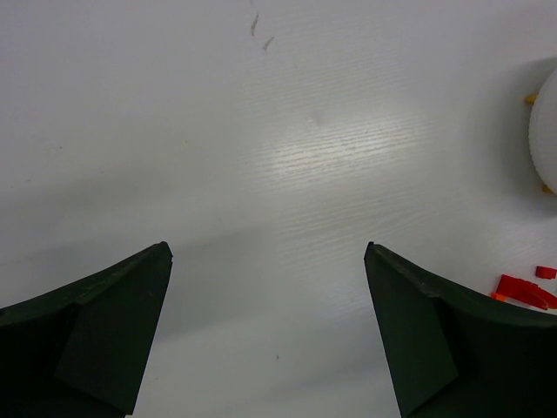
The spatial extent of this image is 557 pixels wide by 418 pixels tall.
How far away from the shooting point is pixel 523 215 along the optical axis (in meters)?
0.330

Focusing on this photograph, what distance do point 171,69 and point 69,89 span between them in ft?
0.244

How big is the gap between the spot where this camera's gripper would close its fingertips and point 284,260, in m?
0.140

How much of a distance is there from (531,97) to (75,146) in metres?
0.395

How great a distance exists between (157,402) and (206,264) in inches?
4.74

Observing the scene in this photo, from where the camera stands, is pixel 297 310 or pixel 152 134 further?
pixel 297 310

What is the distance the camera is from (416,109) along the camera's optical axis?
0.298m

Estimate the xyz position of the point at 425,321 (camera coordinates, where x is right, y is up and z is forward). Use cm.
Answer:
(3.8, -3.0, 9.0)

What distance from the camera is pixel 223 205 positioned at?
27.3 centimetres

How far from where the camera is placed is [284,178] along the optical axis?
28.1cm

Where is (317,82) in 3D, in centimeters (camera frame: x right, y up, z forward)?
(2.9, 10.4, 27.9)

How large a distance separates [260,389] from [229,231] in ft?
0.461

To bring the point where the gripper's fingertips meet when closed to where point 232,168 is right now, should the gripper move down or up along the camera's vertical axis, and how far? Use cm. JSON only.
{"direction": "up", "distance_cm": 5.1}

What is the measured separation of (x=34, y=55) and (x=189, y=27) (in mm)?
110

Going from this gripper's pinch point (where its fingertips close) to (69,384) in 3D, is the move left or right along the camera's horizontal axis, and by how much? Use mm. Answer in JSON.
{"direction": "left", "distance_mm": 43}

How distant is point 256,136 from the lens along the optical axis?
27.3 cm

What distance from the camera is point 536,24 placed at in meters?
0.314

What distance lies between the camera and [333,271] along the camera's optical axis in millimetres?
296

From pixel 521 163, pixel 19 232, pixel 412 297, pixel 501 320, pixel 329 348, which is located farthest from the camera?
pixel 521 163

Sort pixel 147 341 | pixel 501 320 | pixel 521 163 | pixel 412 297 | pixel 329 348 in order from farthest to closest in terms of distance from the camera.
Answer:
1. pixel 521 163
2. pixel 329 348
3. pixel 147 341
4. pixel 412 297
5. pixel 501 320

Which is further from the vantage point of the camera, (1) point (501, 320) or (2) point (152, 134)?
(2) point (152, 134)

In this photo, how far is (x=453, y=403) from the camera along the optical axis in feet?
0.255

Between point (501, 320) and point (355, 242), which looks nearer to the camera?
point (501, 320)

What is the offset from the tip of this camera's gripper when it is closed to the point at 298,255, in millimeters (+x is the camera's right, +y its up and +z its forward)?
(20, -20, 139)

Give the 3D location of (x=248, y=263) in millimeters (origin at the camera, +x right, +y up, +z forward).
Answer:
(-27, -44, 281)

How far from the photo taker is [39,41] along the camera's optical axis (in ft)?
0.782

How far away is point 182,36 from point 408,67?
189 millimetres
